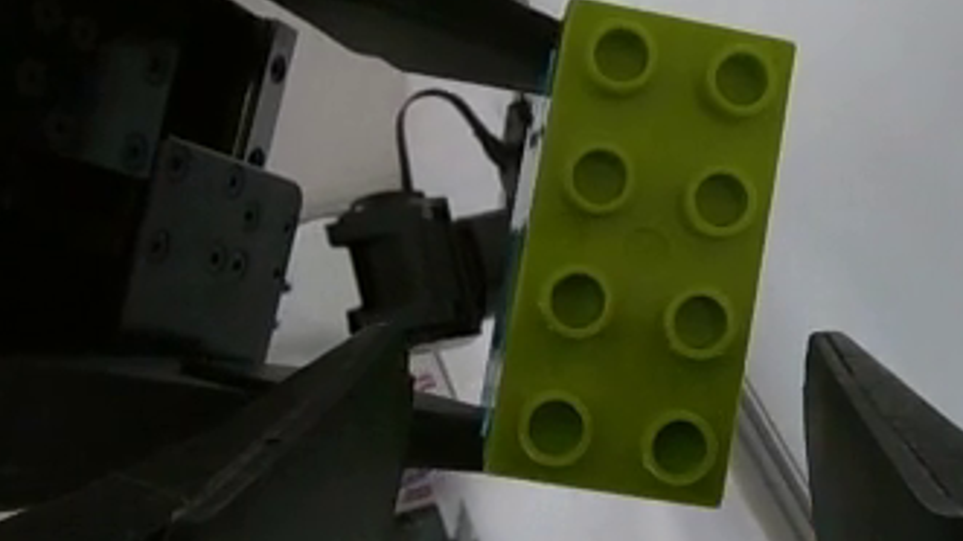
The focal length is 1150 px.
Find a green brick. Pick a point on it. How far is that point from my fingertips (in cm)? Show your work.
Where the fingertips would meet: pixel (603, 348), depth ≈ 14.9 cm
Green brick: pixel (626, 327), depth ≈ 14.7 cm
Ahead = object depth − fingertip depth = 14.7 − 14.9 = -0.2 cm
Right of the fingertips ≈ 0.3 cm
Down from the fingertips ≈ -0.3 cm
Distance = √(ahead² + right² + down²) = √((-0.2)² + 0.3² + (-0.3)²) = 0.5 cm
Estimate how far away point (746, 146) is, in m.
0.151
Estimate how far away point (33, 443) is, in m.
0.157
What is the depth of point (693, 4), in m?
0.509
